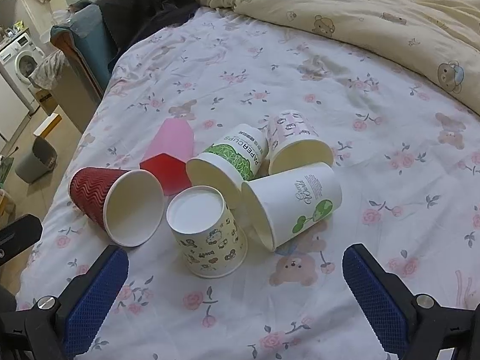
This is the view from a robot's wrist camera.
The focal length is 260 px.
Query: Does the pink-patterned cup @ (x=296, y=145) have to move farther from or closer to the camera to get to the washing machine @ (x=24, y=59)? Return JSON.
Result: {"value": "farther"}
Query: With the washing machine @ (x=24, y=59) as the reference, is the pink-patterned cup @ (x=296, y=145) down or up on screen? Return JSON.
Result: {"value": "down"}
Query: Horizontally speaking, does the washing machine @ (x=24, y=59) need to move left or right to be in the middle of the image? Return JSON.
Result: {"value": "right"}
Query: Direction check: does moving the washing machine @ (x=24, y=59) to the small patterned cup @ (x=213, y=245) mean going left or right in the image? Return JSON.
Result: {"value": "right"}
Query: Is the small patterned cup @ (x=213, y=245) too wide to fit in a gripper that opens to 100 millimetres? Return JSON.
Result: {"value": false}
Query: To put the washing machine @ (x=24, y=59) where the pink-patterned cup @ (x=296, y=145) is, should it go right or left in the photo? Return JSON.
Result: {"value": "right"}
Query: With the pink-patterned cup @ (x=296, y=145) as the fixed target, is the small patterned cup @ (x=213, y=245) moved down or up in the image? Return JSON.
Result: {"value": "up"}
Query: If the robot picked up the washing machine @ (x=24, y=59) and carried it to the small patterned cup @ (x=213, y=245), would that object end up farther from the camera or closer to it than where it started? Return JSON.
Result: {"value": "closer"}
